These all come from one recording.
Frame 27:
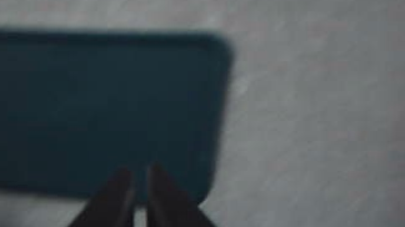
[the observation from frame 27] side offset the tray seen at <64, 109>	6.0 cm to the left
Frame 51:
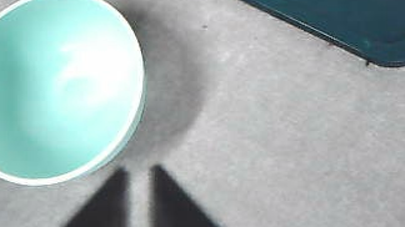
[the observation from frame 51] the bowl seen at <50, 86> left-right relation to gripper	left
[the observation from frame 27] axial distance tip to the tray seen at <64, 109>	30.9 cm
